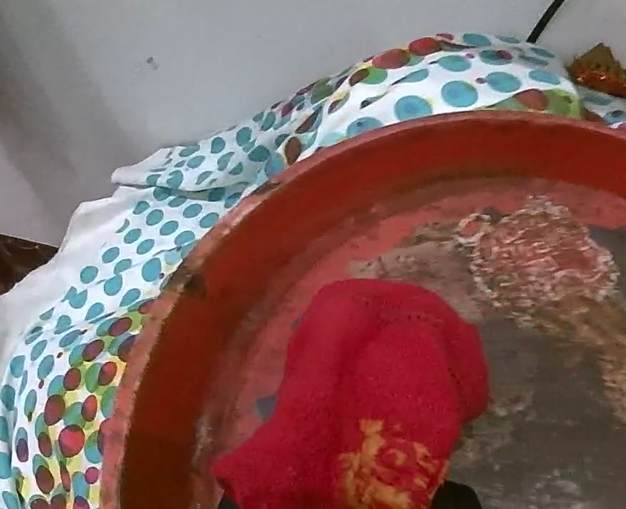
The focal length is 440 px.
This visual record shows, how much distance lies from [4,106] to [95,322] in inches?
26.84

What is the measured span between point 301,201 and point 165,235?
32.6cm

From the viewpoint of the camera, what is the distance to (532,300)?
175mm

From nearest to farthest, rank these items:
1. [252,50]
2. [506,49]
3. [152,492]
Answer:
1. [152,492]
2. [506,49]
3. [252,50]

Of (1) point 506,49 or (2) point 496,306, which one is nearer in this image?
(2) point 496,306

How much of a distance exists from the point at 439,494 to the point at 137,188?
22.23 inches

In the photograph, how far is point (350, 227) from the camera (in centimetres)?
21.6

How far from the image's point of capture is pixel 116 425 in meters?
0.124

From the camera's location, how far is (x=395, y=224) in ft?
0.709

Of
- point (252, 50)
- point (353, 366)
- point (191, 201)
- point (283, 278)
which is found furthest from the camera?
point (191, 201)

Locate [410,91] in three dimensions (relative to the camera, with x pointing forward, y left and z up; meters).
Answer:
(0.277, -0.062, 0.110)

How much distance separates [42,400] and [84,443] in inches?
2.65

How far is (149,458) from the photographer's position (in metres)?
0.127

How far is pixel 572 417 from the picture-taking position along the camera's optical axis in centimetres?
13.6

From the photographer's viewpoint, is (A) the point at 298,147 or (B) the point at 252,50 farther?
(B) the point at 252,50

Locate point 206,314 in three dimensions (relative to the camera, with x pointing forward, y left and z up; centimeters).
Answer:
(16.7, 4.1, -2.3)

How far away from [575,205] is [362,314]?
170mm

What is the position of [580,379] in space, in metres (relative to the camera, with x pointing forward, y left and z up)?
(0.146, -0.105, -0.046)

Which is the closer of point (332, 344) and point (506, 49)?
point (332, 344)

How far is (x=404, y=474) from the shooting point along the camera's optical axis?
2.90 inches

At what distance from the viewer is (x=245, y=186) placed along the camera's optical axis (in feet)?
1.529

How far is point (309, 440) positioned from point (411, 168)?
170mm

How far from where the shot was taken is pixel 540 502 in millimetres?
118
